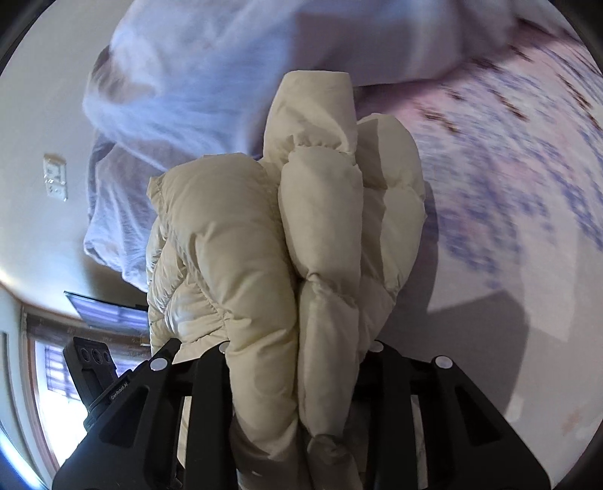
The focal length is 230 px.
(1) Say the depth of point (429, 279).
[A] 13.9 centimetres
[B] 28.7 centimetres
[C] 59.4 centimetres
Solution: A
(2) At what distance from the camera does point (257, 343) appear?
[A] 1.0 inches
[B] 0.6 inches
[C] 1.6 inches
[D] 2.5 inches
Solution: D
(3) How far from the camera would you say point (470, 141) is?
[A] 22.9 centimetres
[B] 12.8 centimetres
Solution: B
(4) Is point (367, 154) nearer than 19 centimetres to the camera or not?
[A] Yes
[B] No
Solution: A
